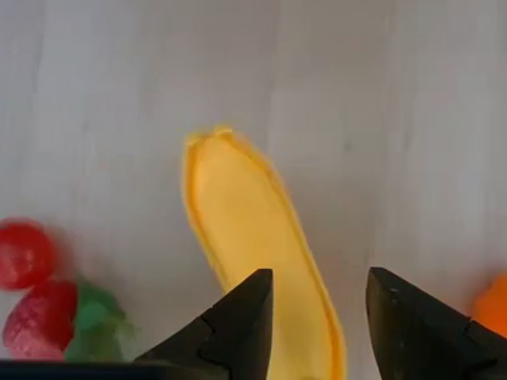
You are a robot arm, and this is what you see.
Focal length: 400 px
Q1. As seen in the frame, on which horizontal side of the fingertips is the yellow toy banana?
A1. Left

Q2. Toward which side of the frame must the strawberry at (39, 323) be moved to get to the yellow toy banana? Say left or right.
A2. Right

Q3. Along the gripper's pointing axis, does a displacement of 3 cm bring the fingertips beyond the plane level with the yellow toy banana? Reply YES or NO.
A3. YES

